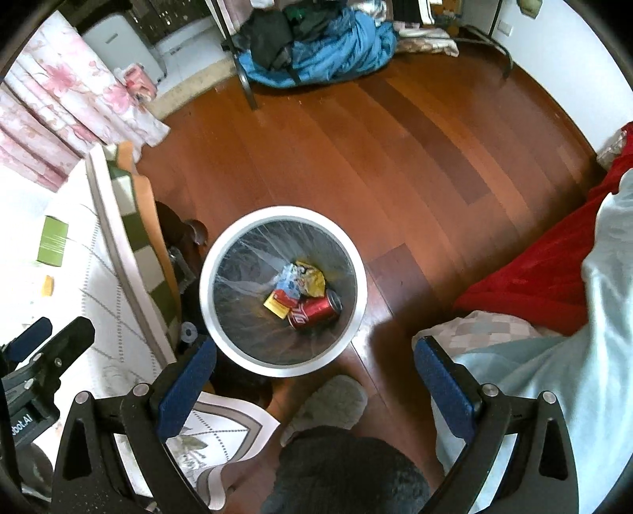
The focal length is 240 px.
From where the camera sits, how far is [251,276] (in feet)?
1.572

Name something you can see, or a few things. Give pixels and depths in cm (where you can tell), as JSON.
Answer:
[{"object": "small yellow card", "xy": [275, 307], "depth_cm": 54.6}, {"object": "green box", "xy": [52, 239]}, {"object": "red soda can", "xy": [314, 310], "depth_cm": 51.5}, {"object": "grey slipper", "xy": [328, 405], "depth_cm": 48.0}, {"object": "yellow snack bag", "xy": [313, 281], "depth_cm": 52.5}, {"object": "red blanket", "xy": [542, 276]}]

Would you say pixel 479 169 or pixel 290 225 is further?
pixel 479 169

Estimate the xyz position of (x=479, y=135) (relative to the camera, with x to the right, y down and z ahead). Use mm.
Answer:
(595, -476, 631)

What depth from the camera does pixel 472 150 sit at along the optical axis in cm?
62.4

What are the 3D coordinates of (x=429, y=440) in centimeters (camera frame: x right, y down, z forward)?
(31.9, 47.7, 49.4)

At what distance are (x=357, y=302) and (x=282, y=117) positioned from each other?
0.732 metres

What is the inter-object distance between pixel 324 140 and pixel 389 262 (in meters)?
0.429

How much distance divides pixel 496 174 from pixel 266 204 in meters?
0.757

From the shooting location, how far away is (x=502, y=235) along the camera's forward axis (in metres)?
0.565

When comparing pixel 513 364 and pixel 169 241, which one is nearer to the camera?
pixel 513 364

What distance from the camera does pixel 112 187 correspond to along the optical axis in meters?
0.304

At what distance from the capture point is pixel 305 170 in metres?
0.684

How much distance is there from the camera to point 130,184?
0.355 metres

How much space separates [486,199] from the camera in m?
0.591

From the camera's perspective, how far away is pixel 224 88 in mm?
837

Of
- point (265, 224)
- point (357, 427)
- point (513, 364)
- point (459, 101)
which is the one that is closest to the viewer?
point (513, 364)

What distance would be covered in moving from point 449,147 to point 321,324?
2.232ft
